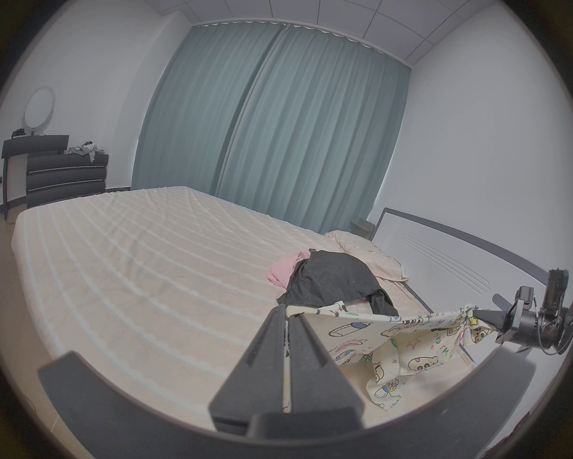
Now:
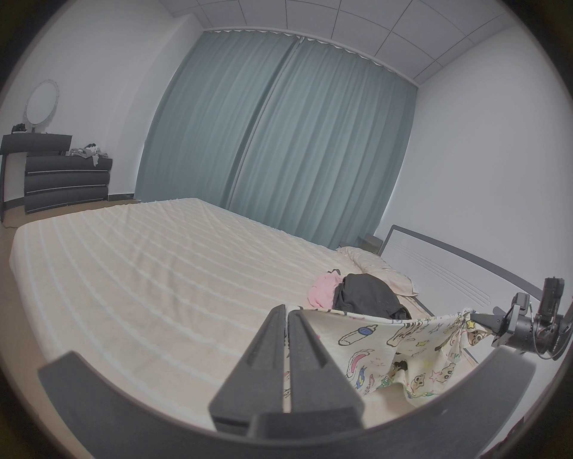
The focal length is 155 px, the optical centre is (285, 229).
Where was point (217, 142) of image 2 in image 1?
[206, 132]
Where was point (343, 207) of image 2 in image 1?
[332, 191]
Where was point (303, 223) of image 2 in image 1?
[292, 208]
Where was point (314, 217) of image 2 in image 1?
[303, 202]
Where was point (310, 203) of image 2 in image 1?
[298, 188]
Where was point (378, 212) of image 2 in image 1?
[370, 196]
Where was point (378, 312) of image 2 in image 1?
[347, 292]
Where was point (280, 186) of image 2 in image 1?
[268, 171]
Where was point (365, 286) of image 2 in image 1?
[334, 263]
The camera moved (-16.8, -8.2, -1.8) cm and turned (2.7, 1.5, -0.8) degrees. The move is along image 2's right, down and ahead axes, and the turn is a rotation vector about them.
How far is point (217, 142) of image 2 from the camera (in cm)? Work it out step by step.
In image 1: (206, 132)
Lens distortion: too large to triangulate
Estimated depth ≈ 152.2 cm
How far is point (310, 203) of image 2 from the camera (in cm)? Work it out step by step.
In image 1: (298, 188)
Lens distortion: small
Corrected for the turn = (298, 188) rotated by (-2.7, -1.5, 0.8) degrees = (294, 196)
Shift in x = 294 - 310 = -16 px
Pixels from centre = 294 - 285 = 9 px
Depth = (focal length · move right - pixels from centre · move ahead) / shift = (155 · (-16.8) - 9 · (-1.8)) / (-16) = (-2604 - (-16.2)) / (-16) = -2587.8 / (-16) = 161.7 cm
